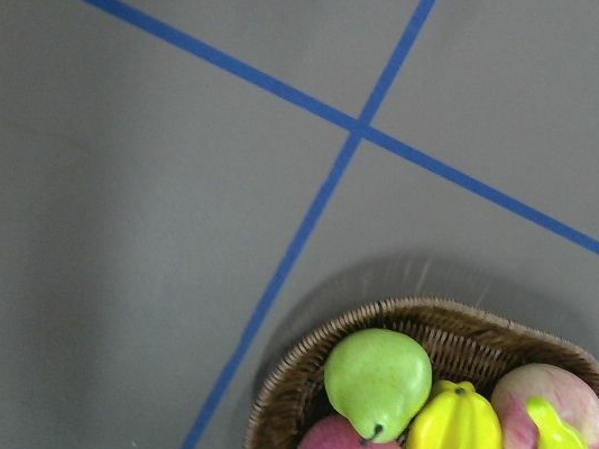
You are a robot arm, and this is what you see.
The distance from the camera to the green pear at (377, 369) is 353 mm.
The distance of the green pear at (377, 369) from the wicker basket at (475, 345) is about 110 mm.
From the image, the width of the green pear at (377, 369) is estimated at 73 mm.
